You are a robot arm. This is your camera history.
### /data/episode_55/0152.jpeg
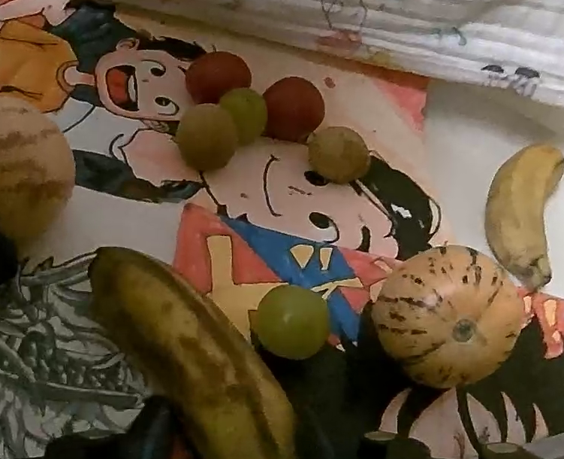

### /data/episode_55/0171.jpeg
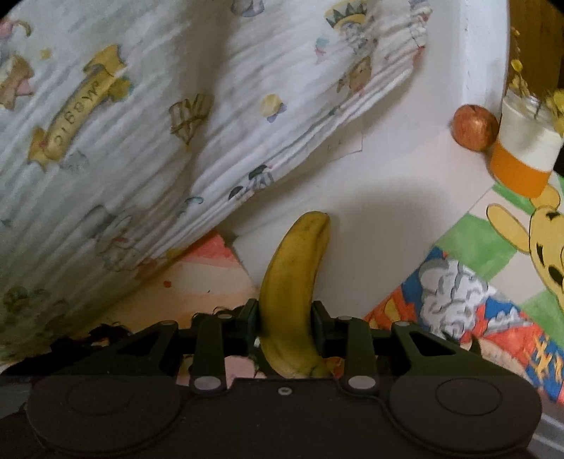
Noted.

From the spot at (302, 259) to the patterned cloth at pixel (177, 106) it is 10.9 centimetres.
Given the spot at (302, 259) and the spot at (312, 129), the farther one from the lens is the spot at (312, 129).
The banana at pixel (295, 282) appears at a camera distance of 13.5 centimetres.
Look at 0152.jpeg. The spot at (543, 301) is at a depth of 27.0 centimetres.
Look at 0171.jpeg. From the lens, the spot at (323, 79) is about 14.7 centimetres away.
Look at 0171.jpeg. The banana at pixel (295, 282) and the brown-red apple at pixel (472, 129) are 29.3 centimetres apart.
